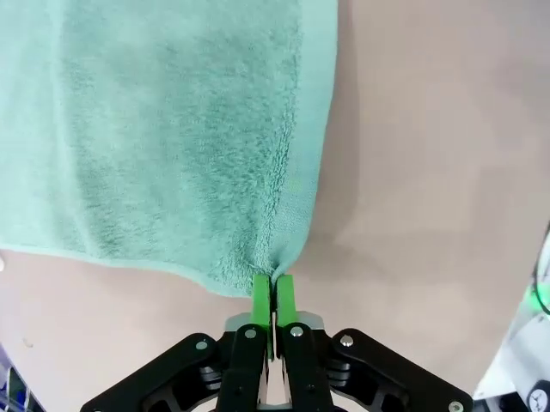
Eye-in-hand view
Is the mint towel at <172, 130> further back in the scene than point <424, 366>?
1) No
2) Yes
1)
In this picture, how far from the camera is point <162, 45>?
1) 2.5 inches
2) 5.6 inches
2)
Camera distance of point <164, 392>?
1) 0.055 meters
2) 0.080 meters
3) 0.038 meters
2)
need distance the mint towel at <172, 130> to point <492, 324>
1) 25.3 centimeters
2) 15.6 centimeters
1)
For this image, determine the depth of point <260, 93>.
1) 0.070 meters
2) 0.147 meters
2)
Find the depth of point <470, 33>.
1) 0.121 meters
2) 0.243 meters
1)
